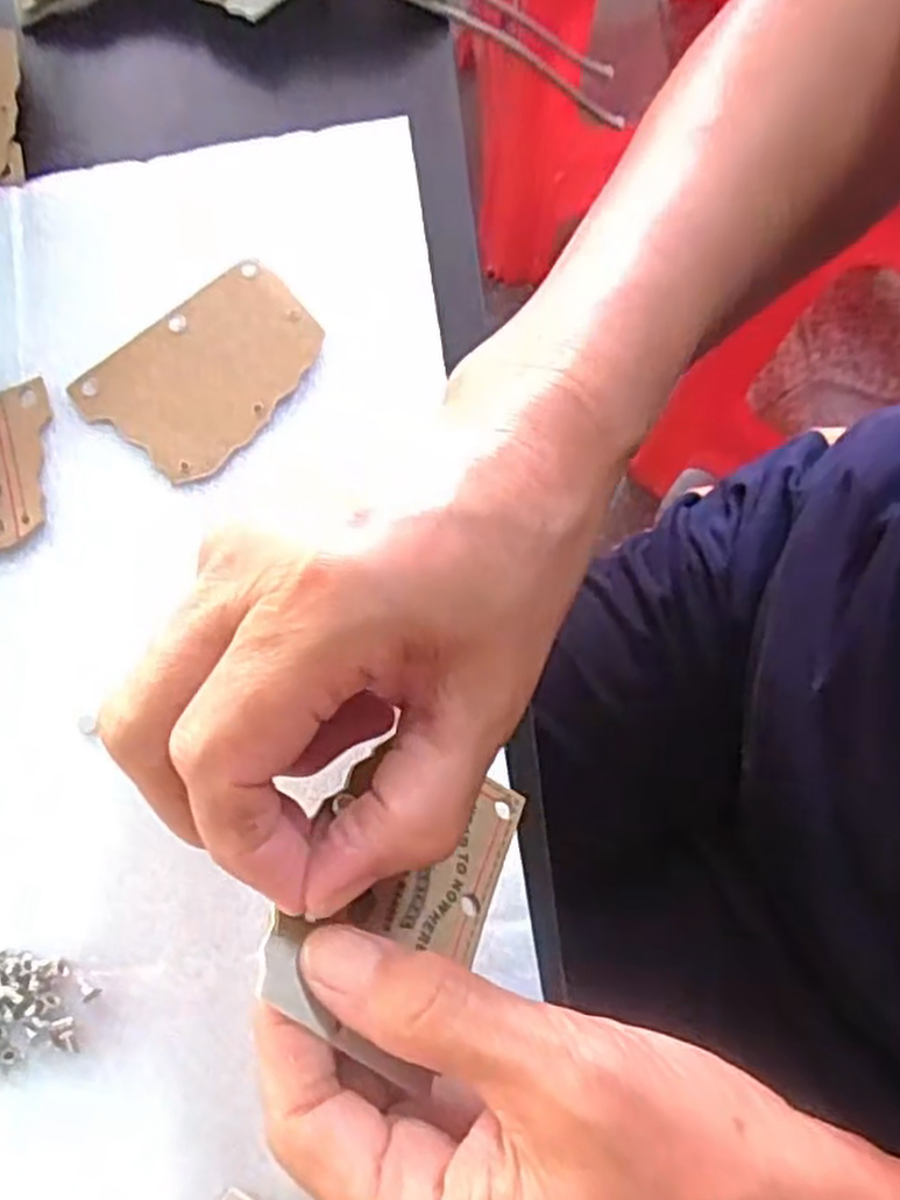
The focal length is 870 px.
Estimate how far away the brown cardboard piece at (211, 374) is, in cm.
28.5
